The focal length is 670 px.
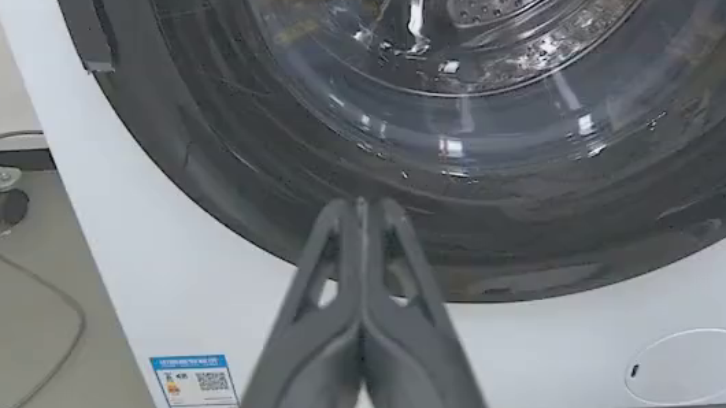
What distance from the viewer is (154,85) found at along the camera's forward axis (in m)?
0.396

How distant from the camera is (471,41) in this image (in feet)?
1.479

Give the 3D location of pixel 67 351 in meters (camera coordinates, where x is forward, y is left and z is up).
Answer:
(0.809, 0.353, -0.175)

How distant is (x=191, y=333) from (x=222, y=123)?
0.751 ft

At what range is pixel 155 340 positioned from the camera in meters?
0.582

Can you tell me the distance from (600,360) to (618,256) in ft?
0.570

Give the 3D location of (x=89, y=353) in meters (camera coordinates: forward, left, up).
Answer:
(0.801, 0.324, -0.177)

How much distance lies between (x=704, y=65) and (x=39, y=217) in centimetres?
94.9

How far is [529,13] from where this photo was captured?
439 millimetres

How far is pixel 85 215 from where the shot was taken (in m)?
0.497

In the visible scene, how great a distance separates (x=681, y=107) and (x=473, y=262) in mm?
169

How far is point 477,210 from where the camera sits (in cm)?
45.4

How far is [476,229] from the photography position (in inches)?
18.07

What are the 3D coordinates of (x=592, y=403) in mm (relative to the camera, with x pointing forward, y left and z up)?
(634, -215, -188)

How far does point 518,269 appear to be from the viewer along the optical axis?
46.7cm

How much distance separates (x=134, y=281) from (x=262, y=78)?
215 mm

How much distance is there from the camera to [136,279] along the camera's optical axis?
53.8cm
